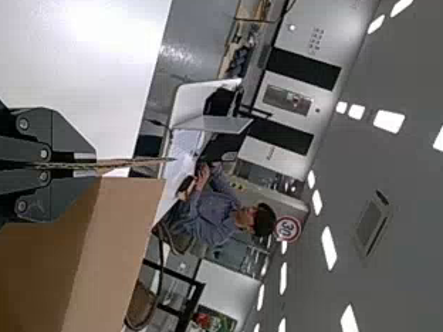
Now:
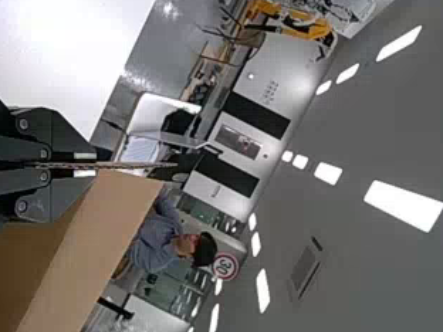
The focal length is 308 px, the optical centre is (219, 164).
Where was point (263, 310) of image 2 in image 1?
[331, 267]
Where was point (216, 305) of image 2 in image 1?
[284, 264]
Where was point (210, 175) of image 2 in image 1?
[263, 138]
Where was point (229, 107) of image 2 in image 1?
[272, 64]
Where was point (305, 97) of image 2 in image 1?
[356, 39]
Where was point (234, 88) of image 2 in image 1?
[276, 44]
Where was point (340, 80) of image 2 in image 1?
[394, 12]
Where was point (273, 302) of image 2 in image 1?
[341, 259]
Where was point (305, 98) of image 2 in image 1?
[356, 40]
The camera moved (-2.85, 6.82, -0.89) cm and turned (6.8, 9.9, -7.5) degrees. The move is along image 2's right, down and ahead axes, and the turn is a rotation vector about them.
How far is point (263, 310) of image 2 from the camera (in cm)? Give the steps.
Match in image 1: (331, 267)
Lens distortion: small
With the camera's turn undone = (331, 267) rotated by (-6.8, -9.9, 7.5) degrees = (261, 315)
Parallax in y = 315 - 310 = 5 px, too small to triangulate
Estimated depth ≈ 506.5 cm
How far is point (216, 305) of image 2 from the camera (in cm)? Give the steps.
Match in image 1: (284, 264)
Lens distortion: small
With the camera's turn undone = (284, 264) rotated by (-6.8, -9.9, 7.5) degrees = (215, 308)
Parallax in y = 308 - 305 = 3 px, too small to triangulate
Estimated depth ≈ 895.8 cm
